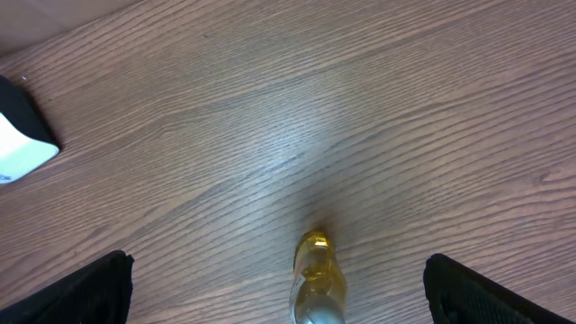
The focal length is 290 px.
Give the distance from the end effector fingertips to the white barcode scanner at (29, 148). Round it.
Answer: About 0.38 m.
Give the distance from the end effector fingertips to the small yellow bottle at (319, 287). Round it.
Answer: About 0.12 m.
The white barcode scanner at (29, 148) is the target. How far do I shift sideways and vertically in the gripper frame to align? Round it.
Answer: Left 0.29 m, down 0.05 m.
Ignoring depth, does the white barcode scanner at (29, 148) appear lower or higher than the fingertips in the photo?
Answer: Higher.
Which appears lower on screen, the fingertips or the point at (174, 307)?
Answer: The point at (174, 307).
